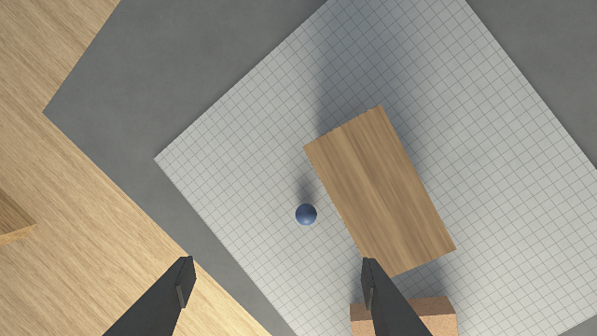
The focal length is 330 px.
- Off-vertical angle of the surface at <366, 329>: 90°
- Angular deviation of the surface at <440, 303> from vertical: 0°
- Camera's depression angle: 78°
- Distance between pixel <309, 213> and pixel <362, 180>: 4.9 inches
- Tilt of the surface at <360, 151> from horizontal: 0°
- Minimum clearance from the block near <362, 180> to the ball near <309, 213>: 1.5 inches
